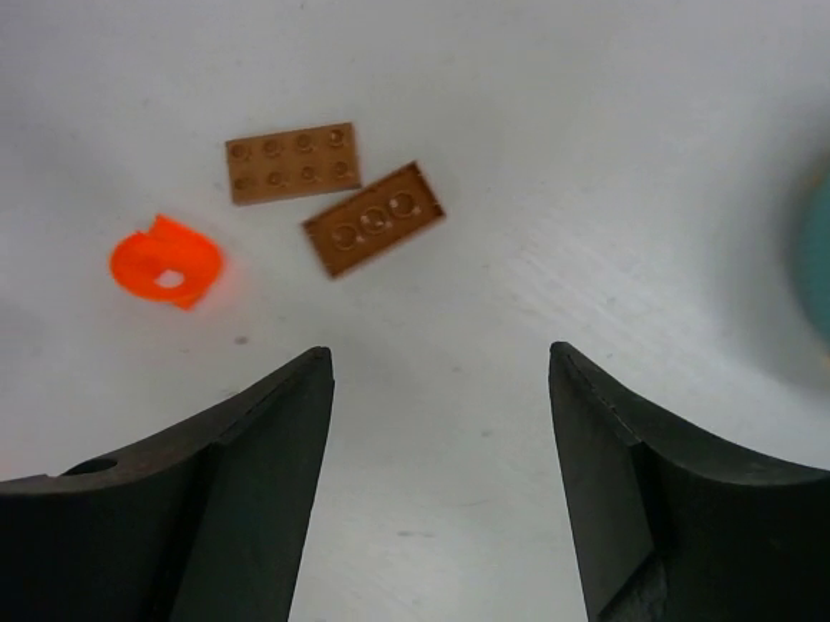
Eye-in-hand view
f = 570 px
Please determine whether the orange lego at column 169, row 249 exceeds 300 mm in straight-line distance from the gripper's fingertips. Return a boolean.

False

camera frame: the location of the orange lego at column 169, row 249 relative to the brown lego at column 398, row 206, as left/right, up/down, forward/back distances? A rough figure will do.

112 mm left / 21 mm down / 2 mm back.

